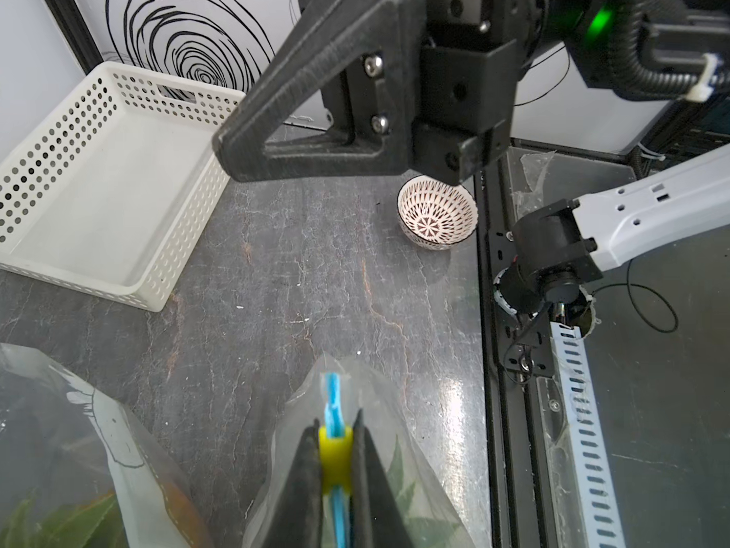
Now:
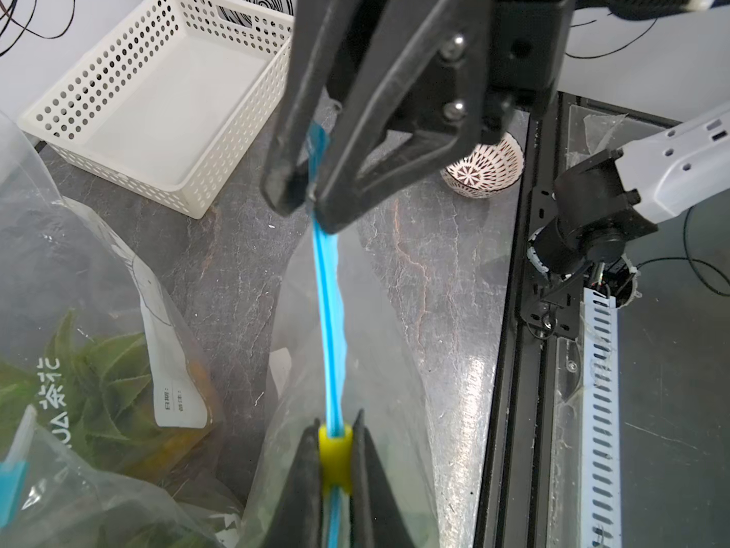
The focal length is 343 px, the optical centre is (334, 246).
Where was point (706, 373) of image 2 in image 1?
[669, 388]
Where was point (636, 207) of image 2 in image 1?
[592, 254]
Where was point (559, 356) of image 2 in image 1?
[541, 397]
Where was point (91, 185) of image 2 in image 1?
[30, 291]
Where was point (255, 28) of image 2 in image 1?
[199, 104]
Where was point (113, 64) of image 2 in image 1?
[47, 155]
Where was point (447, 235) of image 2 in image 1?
[417, 289]
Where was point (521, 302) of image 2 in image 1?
[498, 347]
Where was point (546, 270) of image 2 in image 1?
[515, 312]
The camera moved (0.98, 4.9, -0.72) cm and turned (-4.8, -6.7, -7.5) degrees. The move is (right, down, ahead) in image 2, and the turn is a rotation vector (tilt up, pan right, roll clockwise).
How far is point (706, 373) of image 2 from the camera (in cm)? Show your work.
Same point in image 1: (669, 388)
Lens distortion: small, but non-square pixels can throw off triangulation
Depth ≈ 39.9 cm
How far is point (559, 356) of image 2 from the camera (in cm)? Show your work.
Same point in image 1: (541, 397)
Lens distortion: small, but non-square pixels can throw off triangulation
Depth ≈ 40.4 cm
